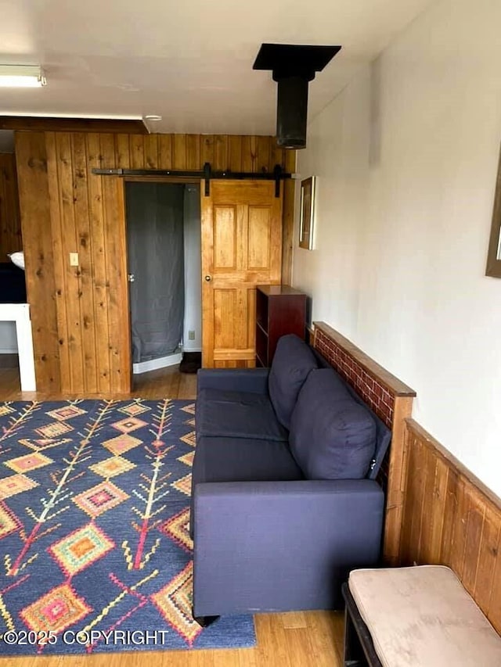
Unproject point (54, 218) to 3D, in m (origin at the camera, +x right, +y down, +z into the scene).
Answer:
(-1.66, -0.97, 4.26)

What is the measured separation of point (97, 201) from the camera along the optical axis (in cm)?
427

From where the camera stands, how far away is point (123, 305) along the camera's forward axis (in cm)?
448

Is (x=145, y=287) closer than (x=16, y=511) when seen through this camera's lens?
No

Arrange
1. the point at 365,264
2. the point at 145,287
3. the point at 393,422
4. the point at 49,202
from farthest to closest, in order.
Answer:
1. the point at 145,287
2. the point at 49,202
3. the point at 365,264
4. the point at 393,422

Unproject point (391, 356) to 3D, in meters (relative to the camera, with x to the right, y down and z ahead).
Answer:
(0.59, 0.10, 2.11)

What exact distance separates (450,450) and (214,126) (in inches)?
126

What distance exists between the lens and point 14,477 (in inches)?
116

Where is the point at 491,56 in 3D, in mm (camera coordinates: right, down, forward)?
(664, -764, 1388)

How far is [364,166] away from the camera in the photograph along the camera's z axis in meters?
2.46

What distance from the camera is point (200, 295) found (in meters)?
5.55

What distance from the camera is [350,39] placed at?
2.09 m

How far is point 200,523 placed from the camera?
1.75 m

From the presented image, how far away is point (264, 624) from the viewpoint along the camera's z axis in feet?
6.25

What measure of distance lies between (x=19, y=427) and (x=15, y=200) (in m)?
3.13

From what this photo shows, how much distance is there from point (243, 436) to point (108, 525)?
2.59ft

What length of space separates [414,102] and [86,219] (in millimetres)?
3141

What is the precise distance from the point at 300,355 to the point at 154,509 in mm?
1156

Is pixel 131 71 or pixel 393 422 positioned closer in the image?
pixel 393 422

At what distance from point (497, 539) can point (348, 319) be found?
1.55 metres

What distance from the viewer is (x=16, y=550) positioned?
228 cm

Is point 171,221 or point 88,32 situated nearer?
point 88,32

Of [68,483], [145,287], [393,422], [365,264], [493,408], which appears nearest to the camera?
[493,408]
